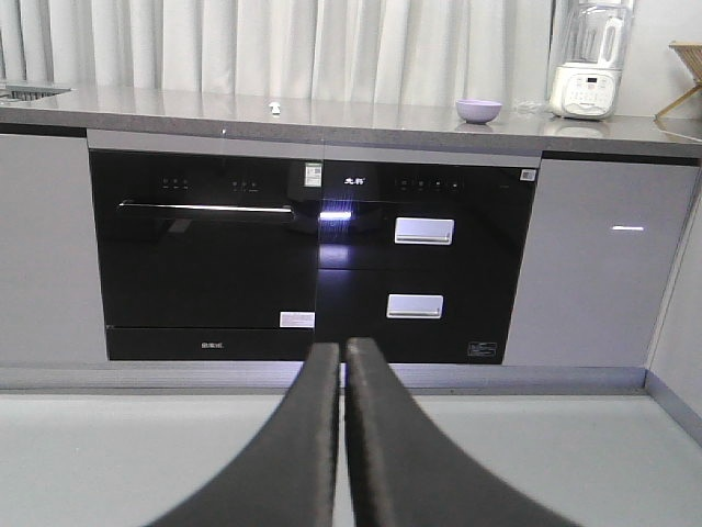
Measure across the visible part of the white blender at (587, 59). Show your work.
Real size ≈ 20.5 cm
Edge pixels: (564, 55), (622, 66)
Apparent size = √((622 − 564)² + (66 − 55)²) = 59 px
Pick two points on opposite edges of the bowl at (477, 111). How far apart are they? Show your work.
Real size ≈ 11.5 cm
Edge pixels: (457, 109), (498, 113)
Apparent size = √((498 − 457)² + (113 − 109)²) = 41 px
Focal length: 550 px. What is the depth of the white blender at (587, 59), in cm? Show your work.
Depth = focal length × real size / apparent size = 550 × 20.5 / 59 = 191.1 cm
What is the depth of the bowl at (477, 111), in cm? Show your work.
Depth = focal length × real size / apparent size = 550 × 11.5 / 41 = 154.3 cm
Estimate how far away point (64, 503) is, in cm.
122.0
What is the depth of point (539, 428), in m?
1.575
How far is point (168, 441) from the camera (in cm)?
142.9
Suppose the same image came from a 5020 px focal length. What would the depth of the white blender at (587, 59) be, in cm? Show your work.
Depth = focal length × real size / apparent size = 5020 × 20.5 / 59 = 1744.2 cm
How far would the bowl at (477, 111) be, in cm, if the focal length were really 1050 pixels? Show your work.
Depth = focal length × real size / apparent size = 1050 × 11.5 / 41 = 294.5 cm
